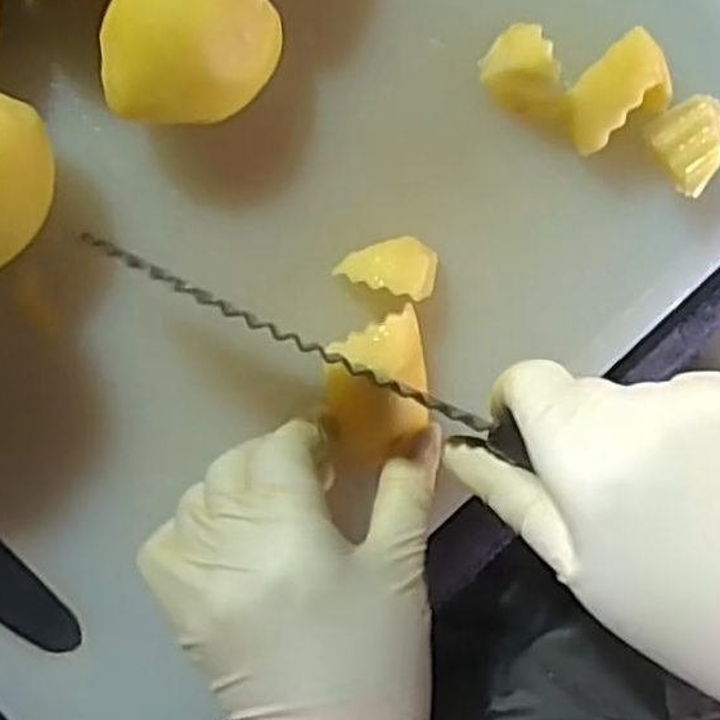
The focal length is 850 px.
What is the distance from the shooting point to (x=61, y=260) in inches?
12.74

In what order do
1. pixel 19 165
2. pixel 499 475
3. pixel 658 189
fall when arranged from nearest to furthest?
pixel 499 475, pixel 19 165, pixel 658 189

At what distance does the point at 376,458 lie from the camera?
0.309 meters

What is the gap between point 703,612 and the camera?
0.216m

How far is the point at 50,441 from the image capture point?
343mm

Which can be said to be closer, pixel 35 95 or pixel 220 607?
pixel 220 607

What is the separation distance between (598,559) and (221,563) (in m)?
0.115

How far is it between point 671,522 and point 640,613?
2.7cm

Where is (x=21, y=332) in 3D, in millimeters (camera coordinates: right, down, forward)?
(-129, -11, 332)

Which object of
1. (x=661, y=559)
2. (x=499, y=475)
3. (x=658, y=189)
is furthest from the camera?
(x=658, y=189)

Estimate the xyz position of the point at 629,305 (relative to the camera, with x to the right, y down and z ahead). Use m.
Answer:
(0.104, -0.021, 0.323)

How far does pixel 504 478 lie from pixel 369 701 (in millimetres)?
78

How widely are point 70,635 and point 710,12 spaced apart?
1.124 feet

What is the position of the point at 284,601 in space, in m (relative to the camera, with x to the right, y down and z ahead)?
(-0.022, 0.070, 0.256)

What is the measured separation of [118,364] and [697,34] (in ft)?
0.836

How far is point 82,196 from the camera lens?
32.2 cm

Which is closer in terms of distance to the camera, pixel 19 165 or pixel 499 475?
pixel 499 475

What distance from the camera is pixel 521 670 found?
1.117 feet

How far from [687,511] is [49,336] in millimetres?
239

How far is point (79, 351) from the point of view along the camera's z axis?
1.105ft

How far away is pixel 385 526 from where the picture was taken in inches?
11.29

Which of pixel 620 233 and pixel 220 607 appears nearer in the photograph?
pixel 220 607

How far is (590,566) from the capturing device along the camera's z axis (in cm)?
22.9
